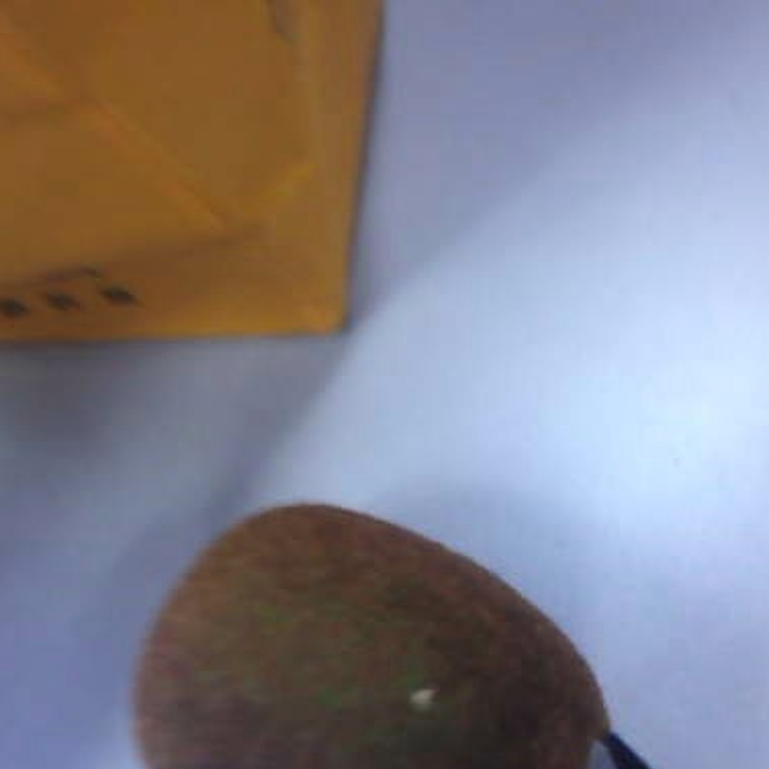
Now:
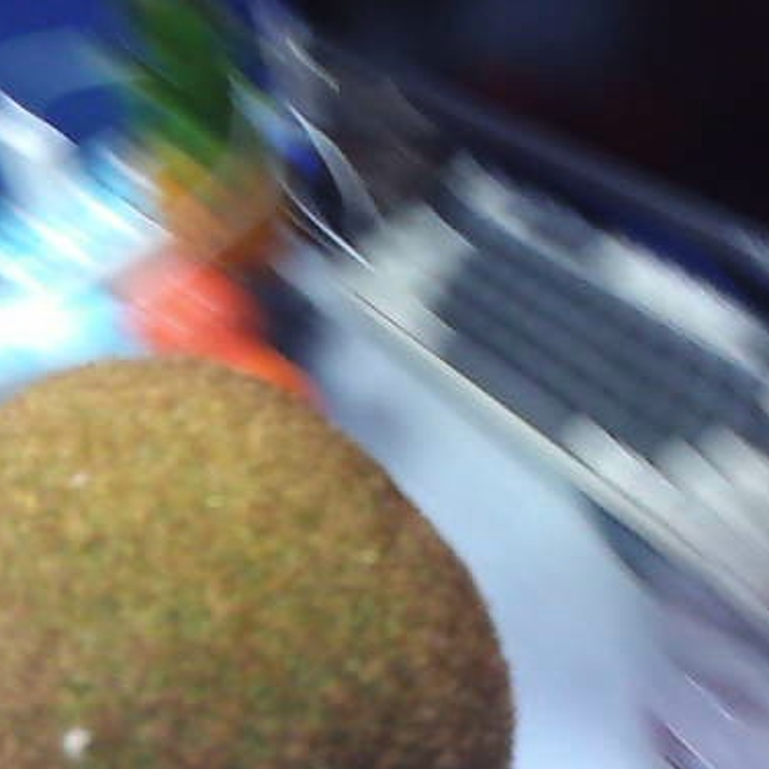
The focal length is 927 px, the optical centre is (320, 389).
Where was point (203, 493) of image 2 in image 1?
moved
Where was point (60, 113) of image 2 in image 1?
out of view
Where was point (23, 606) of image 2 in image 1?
moved
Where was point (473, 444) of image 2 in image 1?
out of view
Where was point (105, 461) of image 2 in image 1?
moved
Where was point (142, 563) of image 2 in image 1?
moved
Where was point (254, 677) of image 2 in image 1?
moved
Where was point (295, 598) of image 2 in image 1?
moved
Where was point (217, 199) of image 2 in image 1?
out of view
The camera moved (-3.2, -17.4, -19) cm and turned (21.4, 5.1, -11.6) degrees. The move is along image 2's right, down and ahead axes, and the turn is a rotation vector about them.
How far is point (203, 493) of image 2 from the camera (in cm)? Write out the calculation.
Match in image 1: it moved, so can't triangulate
Estimated depth: about 8.3 cm
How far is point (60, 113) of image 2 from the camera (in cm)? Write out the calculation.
Match in image 1: out of view, so can't triangulate
Estimated depth: about 72.1 cm
